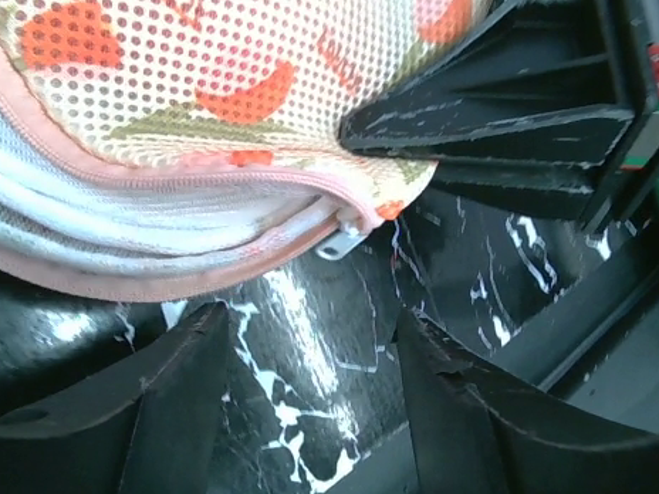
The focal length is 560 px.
the spot at pixel (354, 481) depth from viewpoint: 7.6 inches
sensor-to-spot at pixel (445, 40) distance: 7.2 inches
the laundry bag seen at (220, 48)–the spot at pixel (503, 105) distance: 3.4 inches
the laundry bag seen at (220, 48) distance to camera: 5.5 inches
range to the spot at pixel (185, 188): 5.1 inches
the spot at pixel (503, 105) z-depth: 6.6 inches
the spot at pixel (117, 371) z distance from camera: 3.8 inches
the spot at pixel (642, 267) depth estimate: 13.3 inches
